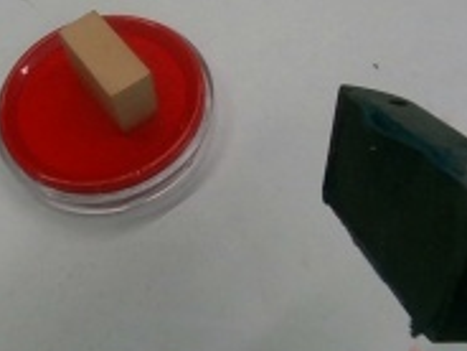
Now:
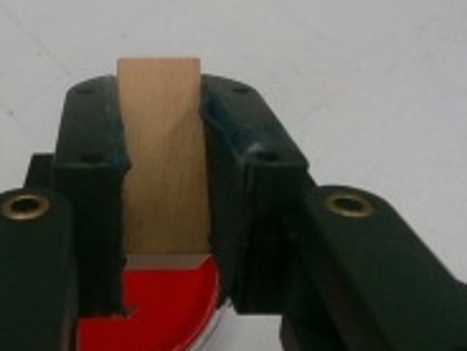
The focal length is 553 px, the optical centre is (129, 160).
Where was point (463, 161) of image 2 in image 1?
[449, 14]
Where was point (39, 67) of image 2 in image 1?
out of view
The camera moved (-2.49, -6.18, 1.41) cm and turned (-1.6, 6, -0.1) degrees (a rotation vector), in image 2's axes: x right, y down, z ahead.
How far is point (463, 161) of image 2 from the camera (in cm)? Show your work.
Same point in image 1: (449, 14)
Lens distortion: small
Without the rotation = (449, 14) rotated by (1.6, -6, 0.1) degrees = (378, 6)
Parallax in y = 6 - 161 = -155 px
Pixels from centre = 6 - 160 = -154 px
Depth = (focal length * move down - pixels from centre * move ahead) / parallax = (553 * (-6.18) - (-154) * 1.41) / (-155) = (-3417.54 - (-217.14)) / (-155) = -3200.4 / (-155) = 20.6 cm
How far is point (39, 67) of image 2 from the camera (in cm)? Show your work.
Same point in image 1: out of view, so can't triangulate
Depth by eye: about 24.1 cm
